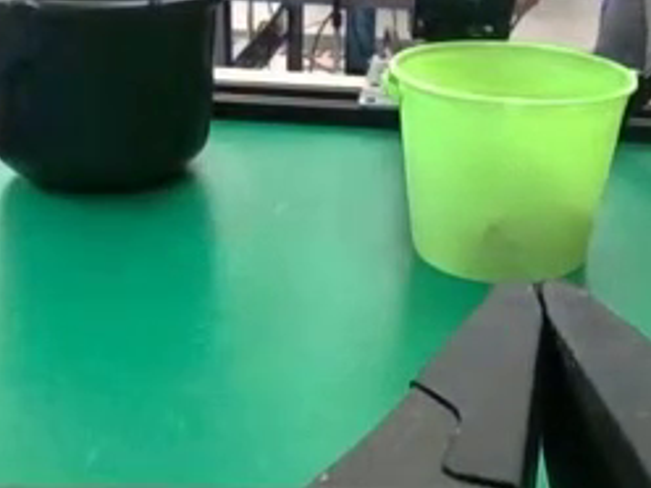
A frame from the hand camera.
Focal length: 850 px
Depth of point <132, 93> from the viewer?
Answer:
572mm
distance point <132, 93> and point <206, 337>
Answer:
202mm
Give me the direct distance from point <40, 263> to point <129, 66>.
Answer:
136mm
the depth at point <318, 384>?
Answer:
408mm
